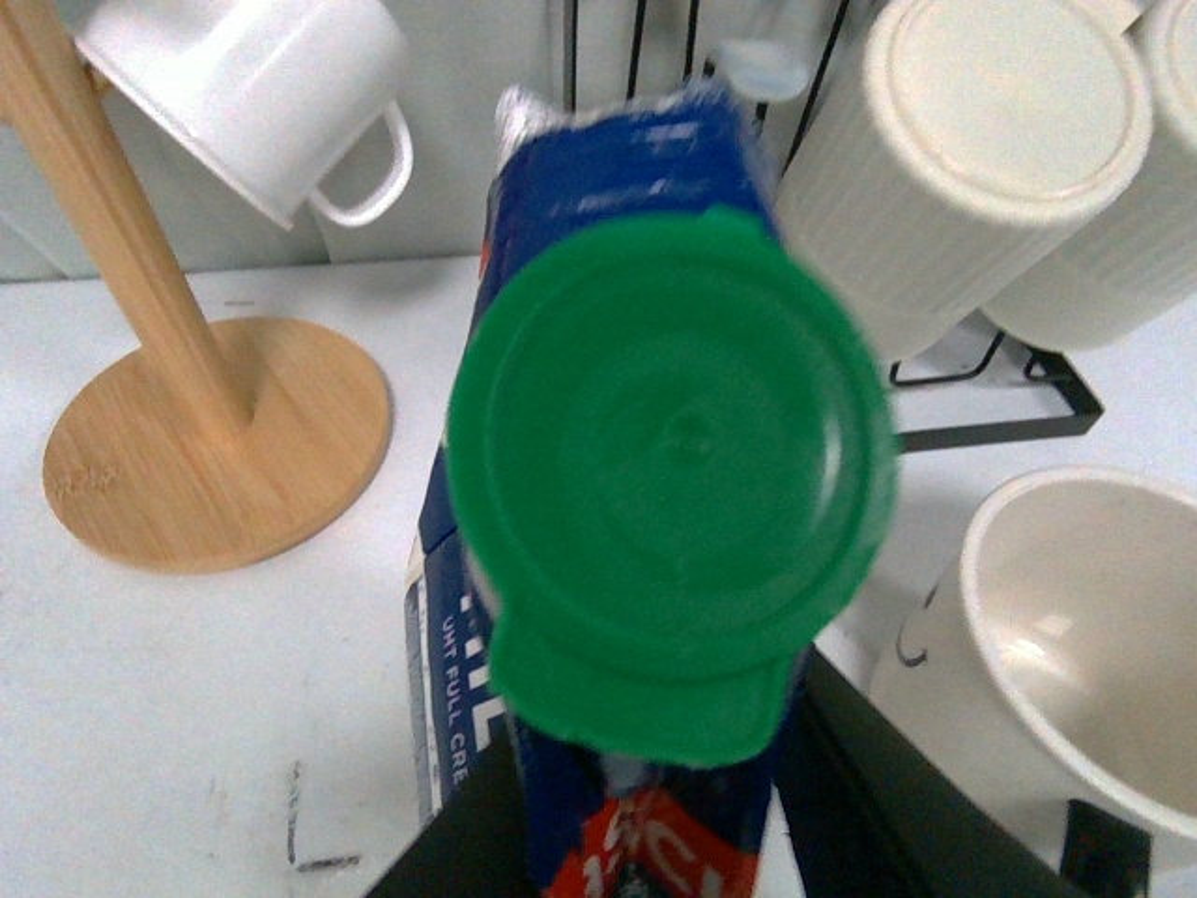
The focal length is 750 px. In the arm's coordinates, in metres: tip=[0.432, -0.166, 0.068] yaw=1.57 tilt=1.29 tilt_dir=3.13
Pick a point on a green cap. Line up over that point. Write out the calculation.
Green cap: at (670, 440)
Where the gripper would land: (663, 617)
Offset right in the picture ≈ -0.006 m
Offset up in the picture ≈ -0.013 m (as if seen from straight overhead; perspective puts the point's pixel above the landing spot)
Picture right, in the arm's axes = (cos(yaw), sin(yaw)) = (cos(1.57), sin(1.57)) = (0.001, 1.000)
Picture up, in the arm's axes = (-sin(yaw), cos(yaw)) = (-1.000, 0.001)
Move = offset right × picture right + offset up × picture up = -0.006 × (0.001, 1.000) + (-0.013) × (-1.000, 0.001) = (0.013, -0.006) m
New position = tip + move = (0.432, -0.166) + (0.013, -0.006) = (0.445, -0.172) m
Distance to move = √(0.013² + (-0.006)²) = 0.014 m
Lined up already (within 0.02 m)? 0.014 < 0.02, so yes
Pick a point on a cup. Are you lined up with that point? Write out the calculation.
Cup: at (1040, 674)
Where the gripper would land: (663, 617)
Offset right in the picture ≈ 0.149 m
Offset up in the picture ≈ 0.065 m (as if seen from straight overhead; perspective puts the point's pixel below the landing spot)
Picture right, in the arm's axes = (cos(yaw), sin(yaw)) = (cos(1.57), sin(1.57)) = (0.001, 1.000)
Picture up, in the arm's axes = (-sin(yaw), cos(yaw)) = (-1.000, 0.001)
Move = offset right × picture right + offset up × picture up = 0.149 × (0.001, 1.000) + 0.065 × (-1.000, 0.001) = (-0.065, 0.149) m
New position = tip + move = (0.432, -0.166) + (-0.065, 0.149) = (0.367, -0.017) m
Distance to move = √((-0.065)² + 0.149²) = 0.163 m
Lined up (within 0.02 m)? 0.163 ≥ 0.02, so no
